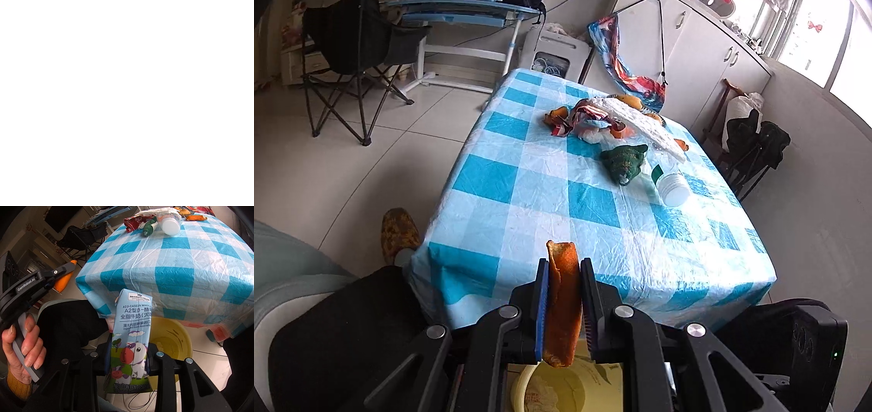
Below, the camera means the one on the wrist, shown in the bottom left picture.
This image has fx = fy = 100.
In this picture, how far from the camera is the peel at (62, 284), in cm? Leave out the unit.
12.9
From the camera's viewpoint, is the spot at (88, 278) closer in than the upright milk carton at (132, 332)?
no
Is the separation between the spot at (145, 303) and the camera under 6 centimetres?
no
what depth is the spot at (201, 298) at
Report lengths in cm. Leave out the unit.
11.7
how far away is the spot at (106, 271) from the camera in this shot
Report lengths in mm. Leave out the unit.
167
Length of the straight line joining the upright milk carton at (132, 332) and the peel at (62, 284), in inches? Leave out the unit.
5.2
